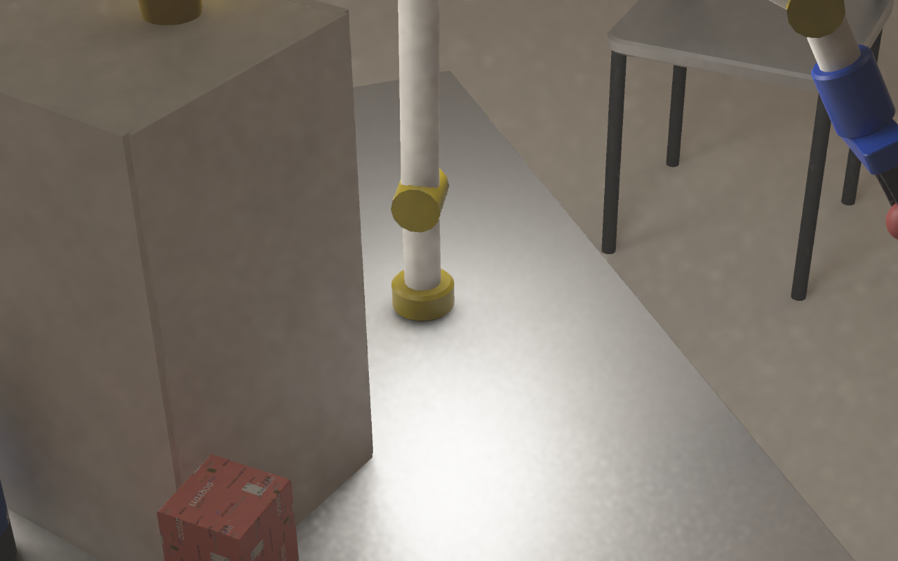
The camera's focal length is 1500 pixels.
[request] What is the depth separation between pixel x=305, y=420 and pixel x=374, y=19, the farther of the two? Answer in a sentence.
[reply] Taking pixel x=305, y=420 as the reference, pixel x=374, y=19 is farther away by 2.50 m.
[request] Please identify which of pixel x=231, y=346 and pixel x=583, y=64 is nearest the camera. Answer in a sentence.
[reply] Of pixel x=583, y=64 and pixel x=231, y=346, the one nearer the lens is pixel x=231, y=346.
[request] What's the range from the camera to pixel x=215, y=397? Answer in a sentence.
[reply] Along the camera's viewing axis, pixel x=215, y=397 is 1.26 m out.
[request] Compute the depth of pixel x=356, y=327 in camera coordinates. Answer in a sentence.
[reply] The distance between the lens and pixel x=356, y=327 is 1.41 m.
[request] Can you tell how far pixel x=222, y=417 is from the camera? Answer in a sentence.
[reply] Looking through the camera, pixel x=222, y=417 is about 1.28 m away.
